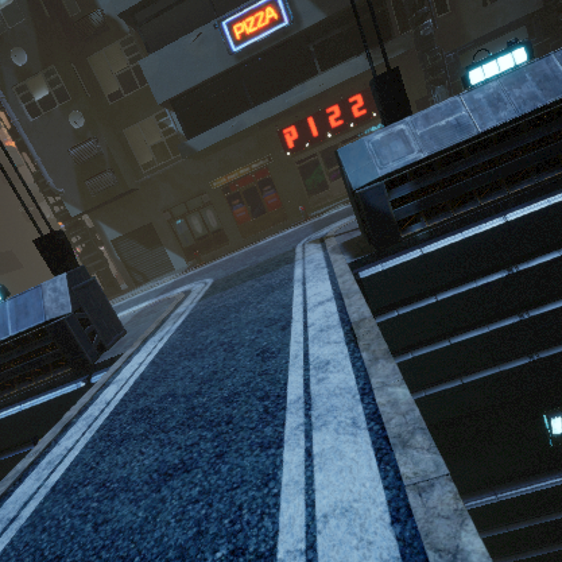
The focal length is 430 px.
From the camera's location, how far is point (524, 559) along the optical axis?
31.3 feet

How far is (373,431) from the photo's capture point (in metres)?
3.20

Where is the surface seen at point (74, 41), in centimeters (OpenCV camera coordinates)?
(-856, -977, 1926)

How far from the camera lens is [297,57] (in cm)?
1659

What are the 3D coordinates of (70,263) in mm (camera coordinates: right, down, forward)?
(-5462, -391, 11282)

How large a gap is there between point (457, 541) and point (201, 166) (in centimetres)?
1974

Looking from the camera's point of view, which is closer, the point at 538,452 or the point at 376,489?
the point at 376,489

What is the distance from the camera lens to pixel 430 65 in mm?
17709

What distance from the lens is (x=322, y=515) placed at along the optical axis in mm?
2543

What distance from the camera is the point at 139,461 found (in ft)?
13.7

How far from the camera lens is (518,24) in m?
16.8

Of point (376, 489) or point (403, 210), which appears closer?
point (376, 489)

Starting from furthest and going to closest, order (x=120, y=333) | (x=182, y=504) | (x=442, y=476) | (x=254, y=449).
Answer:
(x=120, y=333) → (x=254, y=449) → (x=182, y=504) → (x=442, y=476)

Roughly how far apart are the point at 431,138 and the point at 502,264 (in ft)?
8.62

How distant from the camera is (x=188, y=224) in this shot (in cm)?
2115

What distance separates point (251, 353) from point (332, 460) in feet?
9.75

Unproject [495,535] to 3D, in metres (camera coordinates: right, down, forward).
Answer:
(5.00, 5.95, 9.42)

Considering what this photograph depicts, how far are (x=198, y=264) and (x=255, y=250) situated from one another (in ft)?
12.6

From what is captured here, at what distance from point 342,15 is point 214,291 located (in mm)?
11103

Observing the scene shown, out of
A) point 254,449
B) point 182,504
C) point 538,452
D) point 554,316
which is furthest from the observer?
point 538,452

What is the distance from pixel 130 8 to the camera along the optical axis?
16.2 m

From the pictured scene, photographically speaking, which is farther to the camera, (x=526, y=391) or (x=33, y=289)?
(x=33, y=289)

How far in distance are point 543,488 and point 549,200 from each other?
6.19 m
